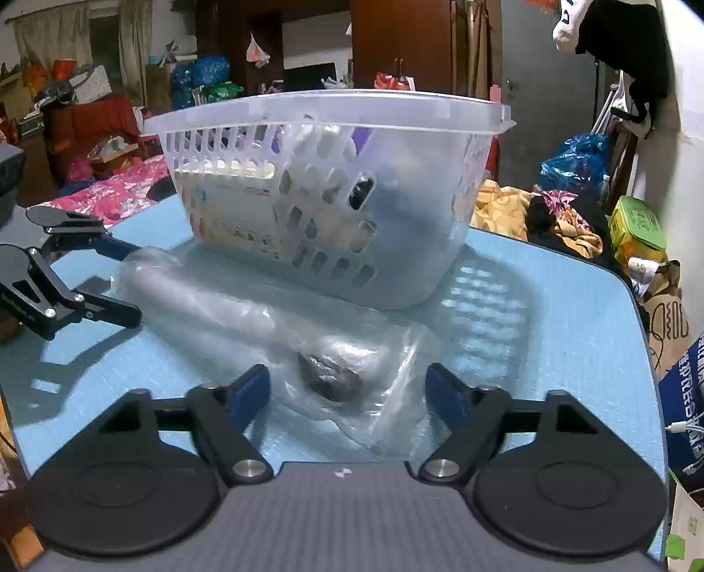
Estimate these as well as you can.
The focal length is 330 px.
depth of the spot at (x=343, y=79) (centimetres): 253
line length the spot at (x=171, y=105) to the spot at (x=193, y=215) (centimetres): 348
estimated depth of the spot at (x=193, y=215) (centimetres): 27
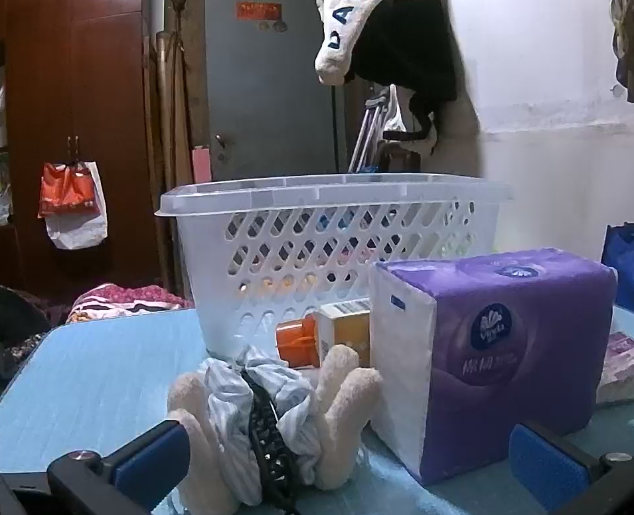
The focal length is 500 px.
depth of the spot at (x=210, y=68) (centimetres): 269
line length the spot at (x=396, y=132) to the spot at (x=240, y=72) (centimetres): 143
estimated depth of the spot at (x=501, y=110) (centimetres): 132
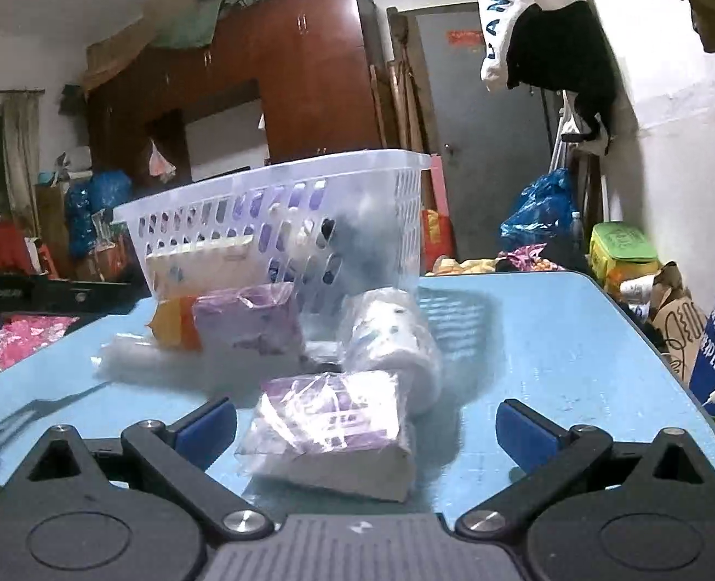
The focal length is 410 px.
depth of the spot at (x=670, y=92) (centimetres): 69
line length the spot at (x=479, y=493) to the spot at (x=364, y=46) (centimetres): 268
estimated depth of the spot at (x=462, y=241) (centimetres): 273
